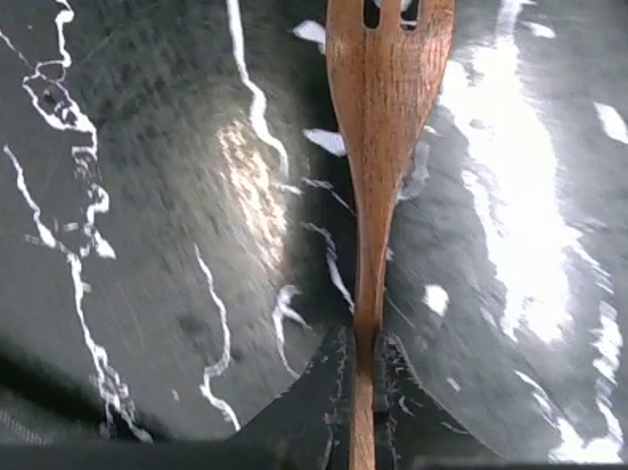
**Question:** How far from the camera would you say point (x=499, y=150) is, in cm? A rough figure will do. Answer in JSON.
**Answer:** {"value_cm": 14}

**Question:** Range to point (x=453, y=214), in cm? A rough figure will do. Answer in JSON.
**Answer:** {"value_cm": 15}

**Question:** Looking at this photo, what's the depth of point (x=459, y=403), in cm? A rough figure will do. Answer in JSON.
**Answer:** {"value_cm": 10}

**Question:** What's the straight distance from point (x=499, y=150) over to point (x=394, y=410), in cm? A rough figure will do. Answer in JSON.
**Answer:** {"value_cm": 7}

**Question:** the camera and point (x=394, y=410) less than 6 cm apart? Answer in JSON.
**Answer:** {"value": false}

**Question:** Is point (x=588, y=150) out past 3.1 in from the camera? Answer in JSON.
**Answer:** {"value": true}

